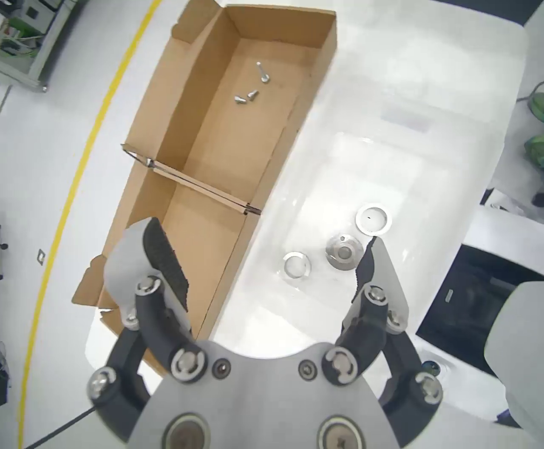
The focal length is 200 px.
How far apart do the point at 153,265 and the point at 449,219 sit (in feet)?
1.202

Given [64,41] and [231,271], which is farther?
[64,41]

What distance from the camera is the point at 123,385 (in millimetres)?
63

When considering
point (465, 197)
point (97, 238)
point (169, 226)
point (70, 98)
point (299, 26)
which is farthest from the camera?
point (70, 98)

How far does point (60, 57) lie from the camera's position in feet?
5.933

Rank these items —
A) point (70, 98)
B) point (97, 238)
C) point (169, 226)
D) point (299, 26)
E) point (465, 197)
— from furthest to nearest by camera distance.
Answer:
point (70, 98)
point (97, 238)
point (169, 226)
point (299, 26)
point (465, 197)

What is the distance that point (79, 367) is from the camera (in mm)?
1497

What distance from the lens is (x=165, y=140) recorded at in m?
0.371

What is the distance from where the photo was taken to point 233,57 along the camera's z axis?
0.403 metres

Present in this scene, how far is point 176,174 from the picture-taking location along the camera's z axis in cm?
35.1

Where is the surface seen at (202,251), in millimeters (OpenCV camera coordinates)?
(-124, 47, 397)

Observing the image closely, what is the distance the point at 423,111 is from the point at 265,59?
0.296 metres

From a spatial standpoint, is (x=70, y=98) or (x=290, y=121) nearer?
(x=290, y=121)

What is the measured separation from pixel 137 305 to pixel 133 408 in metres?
0.033

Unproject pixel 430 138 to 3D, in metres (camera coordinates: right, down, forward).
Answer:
(0.247, -0.133, 0.291)

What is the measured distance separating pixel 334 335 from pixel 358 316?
0.281 metres

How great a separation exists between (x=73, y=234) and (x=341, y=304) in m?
2.100

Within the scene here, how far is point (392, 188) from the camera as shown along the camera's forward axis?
30.3 centimetres

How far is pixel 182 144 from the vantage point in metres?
0.403

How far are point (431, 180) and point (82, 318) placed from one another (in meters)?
2.215

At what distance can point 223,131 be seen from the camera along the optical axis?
1.312 ft

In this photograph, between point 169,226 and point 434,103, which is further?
point 169,226

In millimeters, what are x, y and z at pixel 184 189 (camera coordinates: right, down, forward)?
(-168, -79, 421)
